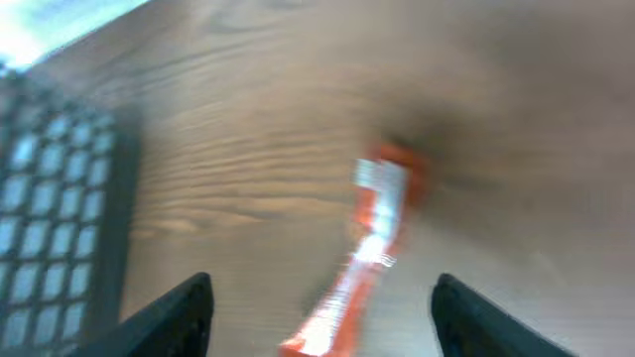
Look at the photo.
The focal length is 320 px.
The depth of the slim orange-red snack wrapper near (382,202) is 22.2 cm.
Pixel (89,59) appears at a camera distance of 49.5 cm.
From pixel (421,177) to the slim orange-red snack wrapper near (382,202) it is 4.6 cm.
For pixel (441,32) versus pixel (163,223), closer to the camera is pixel (441,32).
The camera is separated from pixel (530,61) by 23.3 cm.
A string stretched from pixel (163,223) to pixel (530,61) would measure 36.9 cm.
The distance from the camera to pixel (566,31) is 22.7 cm.
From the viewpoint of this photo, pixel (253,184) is 31.0 cm away.
